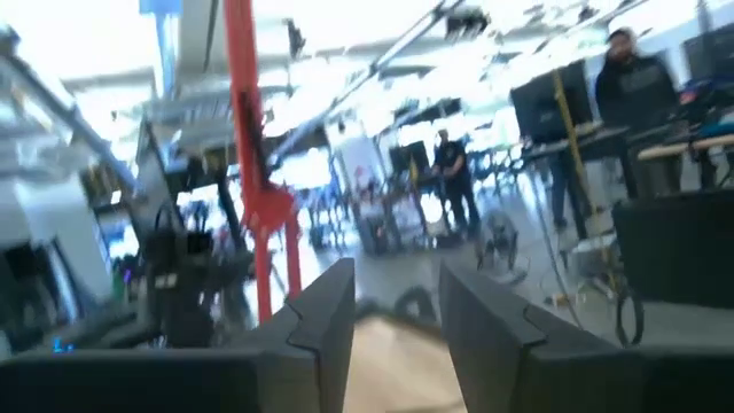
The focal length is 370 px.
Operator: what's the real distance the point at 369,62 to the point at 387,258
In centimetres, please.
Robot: Close to 257.4 cm.
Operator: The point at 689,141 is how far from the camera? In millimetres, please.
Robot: Maybe 2107 mm.
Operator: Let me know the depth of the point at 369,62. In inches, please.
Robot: About 187.2 in from the camera.
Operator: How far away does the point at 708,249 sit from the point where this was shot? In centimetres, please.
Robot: Somewhere near 189.0 cm.
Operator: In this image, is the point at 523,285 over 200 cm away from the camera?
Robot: Yes
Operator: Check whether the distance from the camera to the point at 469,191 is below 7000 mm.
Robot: Yes
